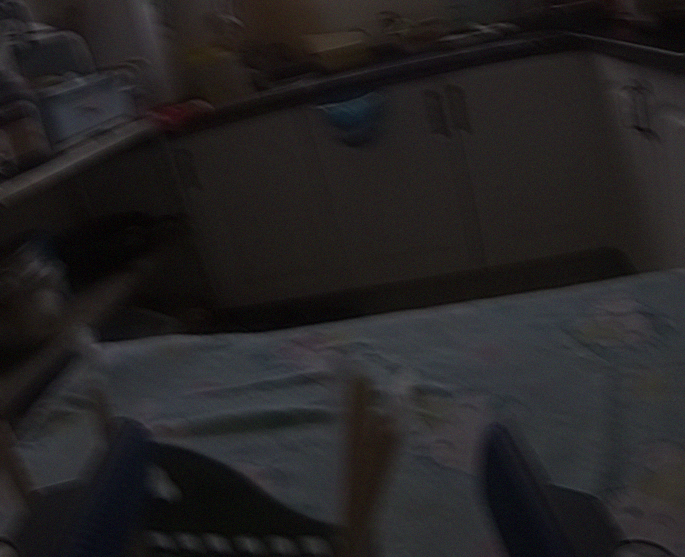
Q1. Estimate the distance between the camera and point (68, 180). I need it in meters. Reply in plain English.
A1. From the look of it, point (68, 180) is 1.88 m from the camera.

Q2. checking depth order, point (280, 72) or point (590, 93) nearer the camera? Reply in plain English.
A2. Between point (280, 72) and point (590, 93), the one more in the foreground is point (590, 93).

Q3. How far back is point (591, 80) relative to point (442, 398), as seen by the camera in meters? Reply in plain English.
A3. The distance from the camera to point (591, 80) minus the distance to point (442, 398) comes out to 1.06 m.

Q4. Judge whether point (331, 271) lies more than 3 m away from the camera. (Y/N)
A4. N.

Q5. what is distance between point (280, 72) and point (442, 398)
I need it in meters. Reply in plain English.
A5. The distance from point (280, 72) to point (442, 398) is 1.87 m.

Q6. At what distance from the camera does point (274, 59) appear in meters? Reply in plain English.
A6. The camera depth at point (274, 59) is 2.14 m.

